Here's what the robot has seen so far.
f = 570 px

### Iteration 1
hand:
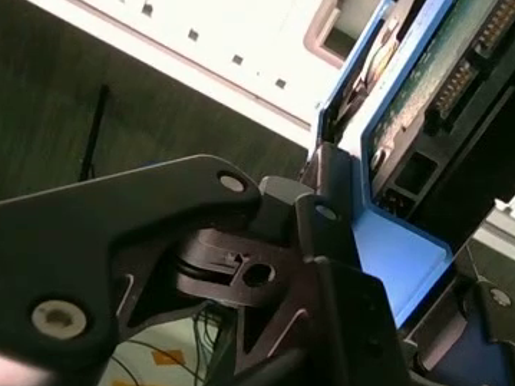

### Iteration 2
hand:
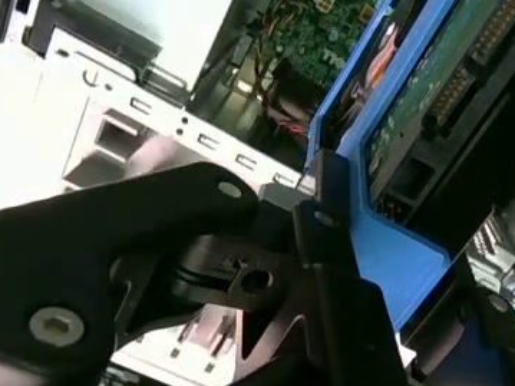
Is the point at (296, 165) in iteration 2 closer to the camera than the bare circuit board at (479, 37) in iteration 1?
nope

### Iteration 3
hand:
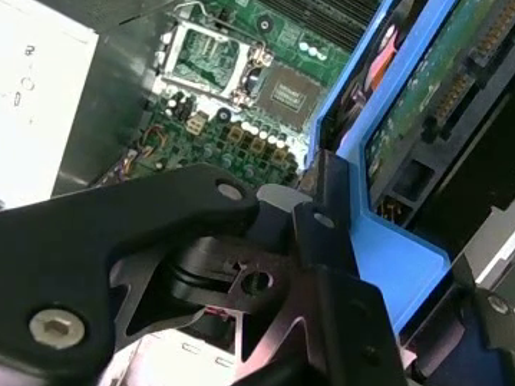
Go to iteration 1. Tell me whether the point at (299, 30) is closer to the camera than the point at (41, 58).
yep
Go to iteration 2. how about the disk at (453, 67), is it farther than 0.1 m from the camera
yep
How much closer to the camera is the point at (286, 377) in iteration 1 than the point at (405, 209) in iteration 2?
0.056 m
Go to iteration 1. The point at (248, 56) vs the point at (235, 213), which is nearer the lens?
the point at (235, 213)
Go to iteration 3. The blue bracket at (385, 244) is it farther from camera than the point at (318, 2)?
nope
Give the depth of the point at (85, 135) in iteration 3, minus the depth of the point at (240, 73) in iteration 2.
-0.077 m
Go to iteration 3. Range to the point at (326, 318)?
0.082 m
